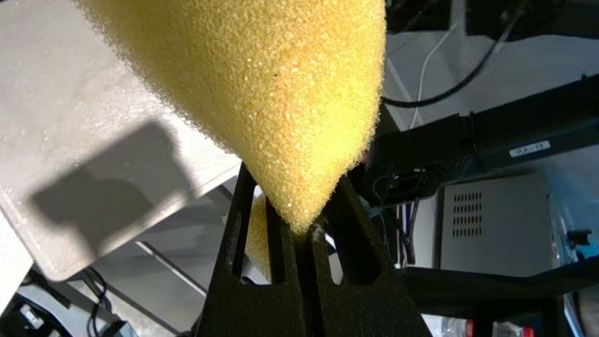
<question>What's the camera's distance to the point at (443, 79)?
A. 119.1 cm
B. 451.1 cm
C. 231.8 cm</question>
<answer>A.</answer>
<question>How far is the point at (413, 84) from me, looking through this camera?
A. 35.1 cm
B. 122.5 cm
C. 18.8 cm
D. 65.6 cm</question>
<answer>B.</answer>
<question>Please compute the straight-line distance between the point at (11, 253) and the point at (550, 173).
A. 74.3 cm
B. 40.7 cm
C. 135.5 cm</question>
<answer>C.</answer>
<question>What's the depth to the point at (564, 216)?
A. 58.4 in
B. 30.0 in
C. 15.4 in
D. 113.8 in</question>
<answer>A.</answer>
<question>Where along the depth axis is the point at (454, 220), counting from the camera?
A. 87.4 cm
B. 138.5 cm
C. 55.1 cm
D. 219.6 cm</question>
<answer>B.</answer>
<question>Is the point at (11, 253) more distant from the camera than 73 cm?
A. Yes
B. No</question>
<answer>B.</answer>
